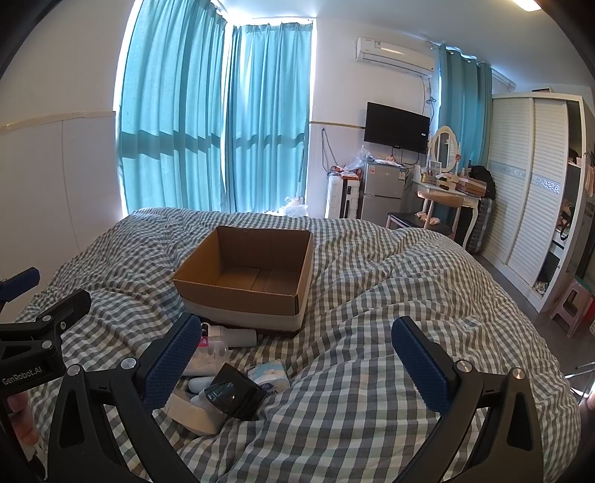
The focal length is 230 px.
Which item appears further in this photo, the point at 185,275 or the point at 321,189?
the point at 321,189

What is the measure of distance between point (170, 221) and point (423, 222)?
1745 mm

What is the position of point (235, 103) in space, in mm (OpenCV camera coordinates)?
(-681, -1595, 2066)

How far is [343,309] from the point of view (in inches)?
15.40

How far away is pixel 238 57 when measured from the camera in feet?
5.956

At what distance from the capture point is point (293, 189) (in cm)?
254.6

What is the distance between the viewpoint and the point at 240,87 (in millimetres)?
2005

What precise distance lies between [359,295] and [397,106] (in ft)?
7.742

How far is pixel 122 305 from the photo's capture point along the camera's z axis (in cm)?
29.8

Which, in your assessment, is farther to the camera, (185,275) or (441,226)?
(441,226)

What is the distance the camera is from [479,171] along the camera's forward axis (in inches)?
76.17

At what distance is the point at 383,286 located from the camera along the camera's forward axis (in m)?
0.423

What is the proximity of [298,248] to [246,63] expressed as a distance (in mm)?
2545

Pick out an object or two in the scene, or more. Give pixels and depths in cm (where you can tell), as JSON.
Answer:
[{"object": "pink stool", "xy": [570, 301]}, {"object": "tissue pack", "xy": [271, 375], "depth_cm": 26.0}, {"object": "white cylinder", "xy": [240, 337], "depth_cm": 35.7}]

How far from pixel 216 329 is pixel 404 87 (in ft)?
8.879

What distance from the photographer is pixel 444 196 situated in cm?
133.0

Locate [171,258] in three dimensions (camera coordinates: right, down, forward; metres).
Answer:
(-0.340, 0.024, 0.550)
